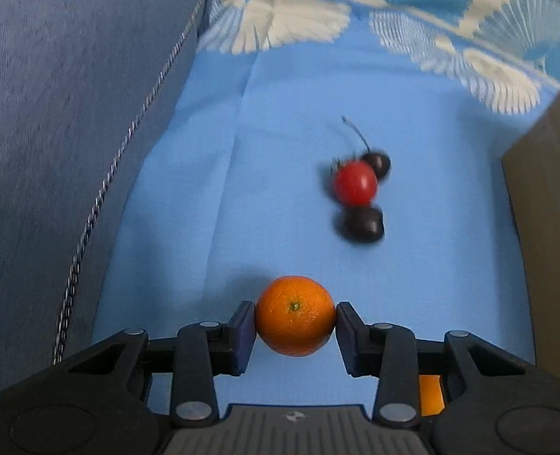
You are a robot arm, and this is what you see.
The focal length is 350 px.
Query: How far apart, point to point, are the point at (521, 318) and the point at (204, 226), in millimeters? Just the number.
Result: 250
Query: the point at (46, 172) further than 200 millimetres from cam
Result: nope
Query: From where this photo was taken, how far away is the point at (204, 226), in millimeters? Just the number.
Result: 226
